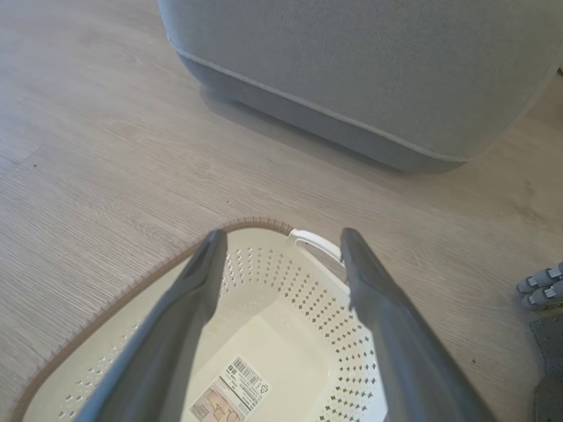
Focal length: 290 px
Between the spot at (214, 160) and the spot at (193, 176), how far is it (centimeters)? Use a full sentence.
Between the spot at (193, 176) and the spot at (214, 160), the distance is 5.0 cm.
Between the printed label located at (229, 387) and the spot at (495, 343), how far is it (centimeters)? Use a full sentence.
Between the spot at (495, 343) and the printed label located at (229, 387), the distance is 39.0 cm.
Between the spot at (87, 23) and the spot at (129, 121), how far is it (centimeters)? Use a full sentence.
Between the spot at (129, 121) and the spot at (87, 23), the distance is 40.0 cm.
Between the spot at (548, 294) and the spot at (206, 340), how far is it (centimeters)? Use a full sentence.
Between the spot at (206, 340) and the spot at (548, 294), the distance is 44.9 cm.
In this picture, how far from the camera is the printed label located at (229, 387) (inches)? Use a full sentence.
The printed label located at (229, 387) is at a depth of 14.1 in.
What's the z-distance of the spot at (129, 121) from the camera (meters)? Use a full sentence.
The spot at (129, 121) appears at a camera distance of 0.574 m.
